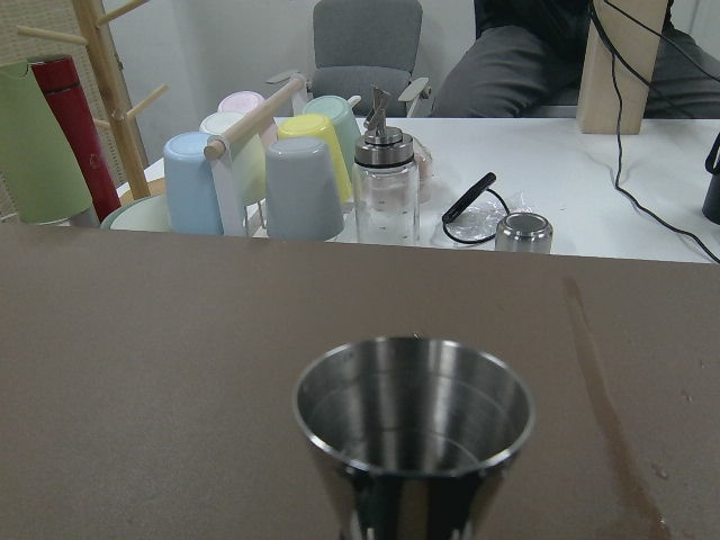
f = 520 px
Query: Are the camera and the point at 538,23 separated by more than 19 inches? Yes or no?
Result: yes
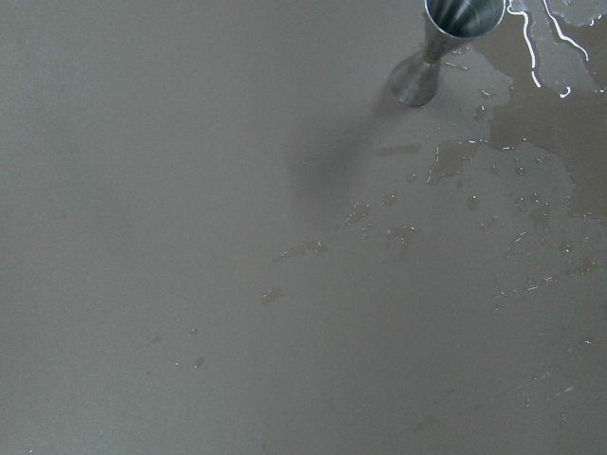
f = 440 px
Query: Are the camera and the point at 395,300 separated by more than 10 inches? Yes or no?
Result: yes
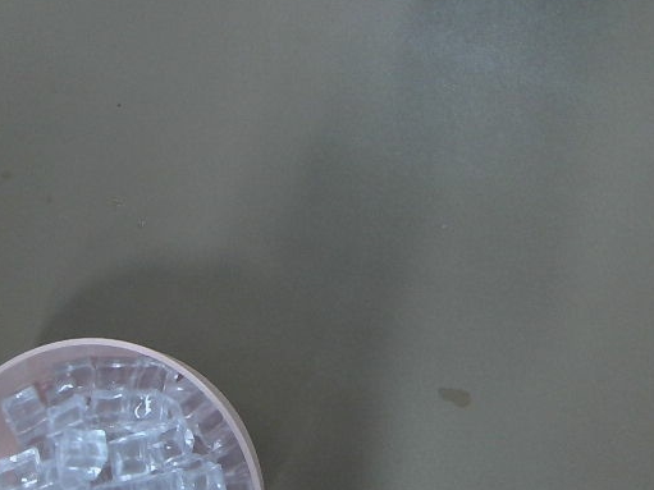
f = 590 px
Query: Are the camera and the point at 271,302 separated by more than 8 inches? Yes or no?
Result: yes
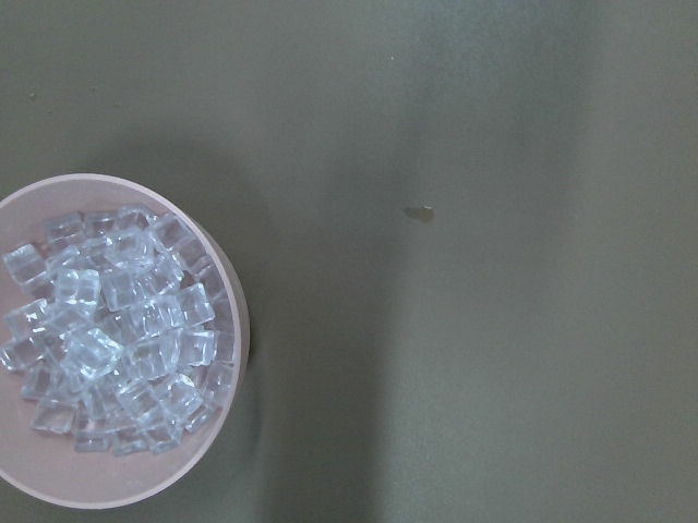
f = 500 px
Query: Are the camera and the point at 85,332 separated by more than 20 inches? Yes or no?
Result: no
